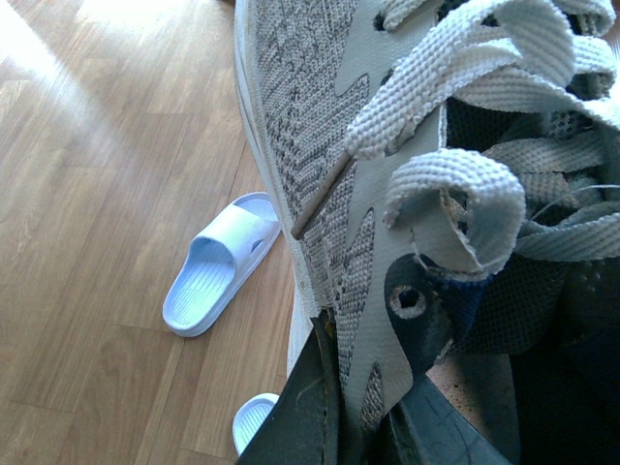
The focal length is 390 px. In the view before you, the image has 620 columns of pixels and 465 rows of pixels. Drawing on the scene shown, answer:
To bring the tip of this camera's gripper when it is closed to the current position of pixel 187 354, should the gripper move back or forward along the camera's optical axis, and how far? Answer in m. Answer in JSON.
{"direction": "forward", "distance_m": 0.441}

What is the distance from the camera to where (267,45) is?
0.115 meters

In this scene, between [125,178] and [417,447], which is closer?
[417,447]

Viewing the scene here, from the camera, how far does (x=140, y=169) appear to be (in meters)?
0.708

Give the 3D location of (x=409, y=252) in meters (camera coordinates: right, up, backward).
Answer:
(0.016, -0.002, -0.064)

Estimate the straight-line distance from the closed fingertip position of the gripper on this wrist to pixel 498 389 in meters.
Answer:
0.060

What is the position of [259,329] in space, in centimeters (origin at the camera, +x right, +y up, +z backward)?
(-7.0, -12.7, -53.5)

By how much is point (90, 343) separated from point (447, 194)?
25.67 inches

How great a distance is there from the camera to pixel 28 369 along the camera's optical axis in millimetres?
584

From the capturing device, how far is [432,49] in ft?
0.215

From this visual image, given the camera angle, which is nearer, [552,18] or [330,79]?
[552,18]

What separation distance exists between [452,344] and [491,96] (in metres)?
0.046

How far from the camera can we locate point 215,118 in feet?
2.392

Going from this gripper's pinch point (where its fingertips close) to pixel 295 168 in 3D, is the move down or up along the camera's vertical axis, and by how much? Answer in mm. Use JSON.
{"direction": "up", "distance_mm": 40}

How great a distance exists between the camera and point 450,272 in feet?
0.203

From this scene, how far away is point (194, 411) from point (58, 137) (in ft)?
2.057

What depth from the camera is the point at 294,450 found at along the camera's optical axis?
0.188 feet

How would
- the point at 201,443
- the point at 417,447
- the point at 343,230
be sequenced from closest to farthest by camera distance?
1. the point at 417,447
2. the point at 343,230
3. the point at 201,443

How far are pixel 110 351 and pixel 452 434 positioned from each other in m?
0.616

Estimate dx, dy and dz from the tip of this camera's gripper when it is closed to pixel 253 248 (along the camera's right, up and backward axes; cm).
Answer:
(-8.8, 0.6, -44.6)

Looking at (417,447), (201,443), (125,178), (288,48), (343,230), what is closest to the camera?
(417,447)

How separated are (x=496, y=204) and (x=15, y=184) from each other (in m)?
0.919

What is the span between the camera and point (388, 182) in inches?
2.68

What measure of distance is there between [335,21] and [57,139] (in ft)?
2.858

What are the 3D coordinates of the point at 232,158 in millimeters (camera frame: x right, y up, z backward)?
(-135, 140, -683)

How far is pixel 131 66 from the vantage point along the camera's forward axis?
84.4 cm

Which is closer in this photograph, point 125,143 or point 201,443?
point 201,443
